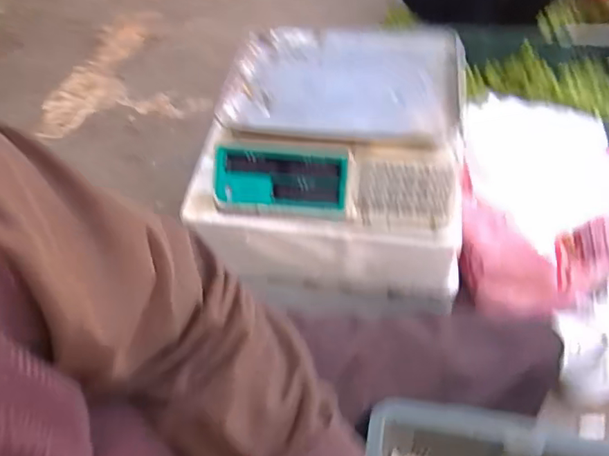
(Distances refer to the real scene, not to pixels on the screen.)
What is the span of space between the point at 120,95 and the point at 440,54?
3.091 feet

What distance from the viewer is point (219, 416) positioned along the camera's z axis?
1.088 feet

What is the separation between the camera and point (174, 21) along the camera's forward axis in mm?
1678

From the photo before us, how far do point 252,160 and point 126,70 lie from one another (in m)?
0.936

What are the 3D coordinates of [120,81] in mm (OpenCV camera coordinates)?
(-501, -399, 1479)

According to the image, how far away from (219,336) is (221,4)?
149.2 centimetres

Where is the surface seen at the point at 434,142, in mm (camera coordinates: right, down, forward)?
(166, -109, 698)

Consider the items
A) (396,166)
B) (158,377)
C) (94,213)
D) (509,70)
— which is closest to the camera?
(94,213)

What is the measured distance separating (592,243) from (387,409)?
0.446m

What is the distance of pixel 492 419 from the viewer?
0.552m

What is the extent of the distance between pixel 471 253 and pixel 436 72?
305 millimetres

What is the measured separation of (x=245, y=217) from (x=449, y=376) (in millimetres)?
340

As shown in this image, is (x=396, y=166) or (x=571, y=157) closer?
(x=396, y=166)

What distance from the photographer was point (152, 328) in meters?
0.294

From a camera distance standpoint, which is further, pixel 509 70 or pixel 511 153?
pixel 509 70

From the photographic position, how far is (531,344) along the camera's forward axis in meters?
0.742

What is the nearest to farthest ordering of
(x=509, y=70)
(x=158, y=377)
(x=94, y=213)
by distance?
(x=94, y=213)
(x=158, y=377)
(x=509, y=70)

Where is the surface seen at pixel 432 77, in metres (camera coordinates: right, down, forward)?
(0.178, -0.208, 0.754)

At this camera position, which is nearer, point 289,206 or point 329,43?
point 289,206

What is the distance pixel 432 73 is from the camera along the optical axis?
2.489 ft

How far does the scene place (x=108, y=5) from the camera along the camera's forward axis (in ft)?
5.940

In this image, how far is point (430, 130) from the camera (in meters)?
0.705

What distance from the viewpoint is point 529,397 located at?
2.248 feet
